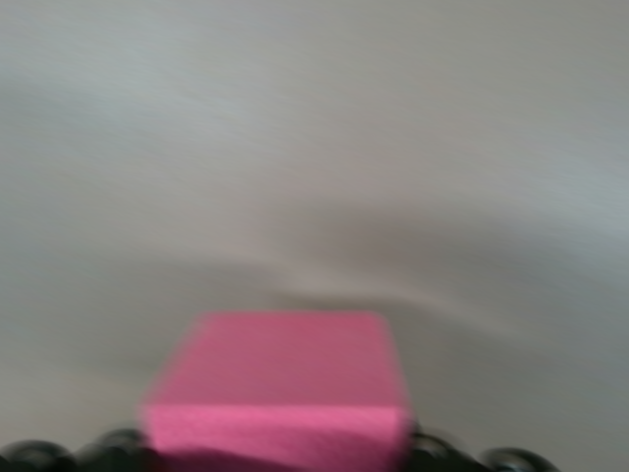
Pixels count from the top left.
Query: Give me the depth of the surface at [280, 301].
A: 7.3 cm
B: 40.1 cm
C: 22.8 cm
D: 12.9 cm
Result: C: 22.8 cm
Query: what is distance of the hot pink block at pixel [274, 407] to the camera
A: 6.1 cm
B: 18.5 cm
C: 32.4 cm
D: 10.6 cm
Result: D: 10.6 cm
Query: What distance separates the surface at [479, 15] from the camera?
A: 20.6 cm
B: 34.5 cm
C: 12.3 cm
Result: A: 20.6 cm
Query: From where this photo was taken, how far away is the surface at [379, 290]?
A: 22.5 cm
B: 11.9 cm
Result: A: 22.5 cm
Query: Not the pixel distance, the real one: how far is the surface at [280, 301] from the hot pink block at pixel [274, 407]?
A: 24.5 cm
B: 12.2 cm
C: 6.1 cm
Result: B: 12.2 cm
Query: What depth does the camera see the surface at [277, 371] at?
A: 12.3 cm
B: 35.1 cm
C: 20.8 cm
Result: A: 12.3 cm
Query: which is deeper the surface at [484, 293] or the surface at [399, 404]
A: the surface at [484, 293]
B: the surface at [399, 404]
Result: A: the surface at [484, 293]
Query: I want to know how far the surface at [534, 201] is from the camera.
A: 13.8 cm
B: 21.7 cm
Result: B: 21.7 cm
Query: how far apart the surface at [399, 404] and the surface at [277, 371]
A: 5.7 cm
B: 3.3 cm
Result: B: 3.3 cm
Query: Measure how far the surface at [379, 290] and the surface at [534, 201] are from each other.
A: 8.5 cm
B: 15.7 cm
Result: A: 8.5 cm
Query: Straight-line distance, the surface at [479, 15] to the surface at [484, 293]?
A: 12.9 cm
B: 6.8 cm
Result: A: 12.9 cm
